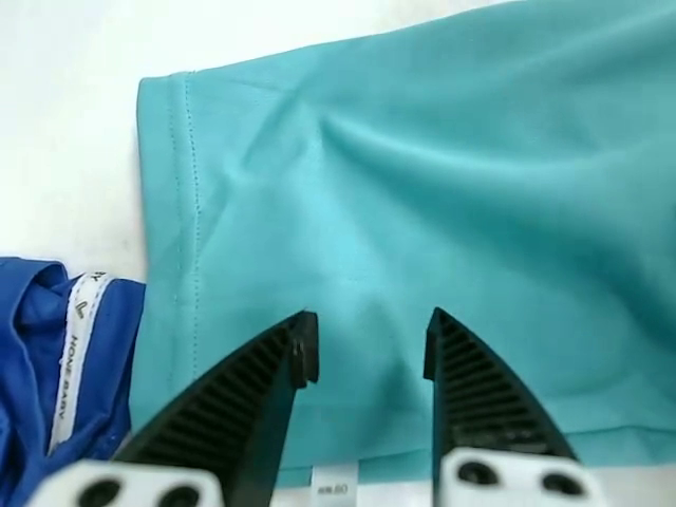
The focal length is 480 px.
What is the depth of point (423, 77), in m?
0.178
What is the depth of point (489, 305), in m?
0.153
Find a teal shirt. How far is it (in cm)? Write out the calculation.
Pixel: (445, 180)
Opposite edges: (402, 30), (402, 480)
Apparent size = 480 - 30 = 450 px
Physical size ≈ 15.9 cm
Distance from the camera = focal length × physical size / apparent size = 480 × 15.9 / 450 = 17.0 cm
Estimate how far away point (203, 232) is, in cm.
17.6
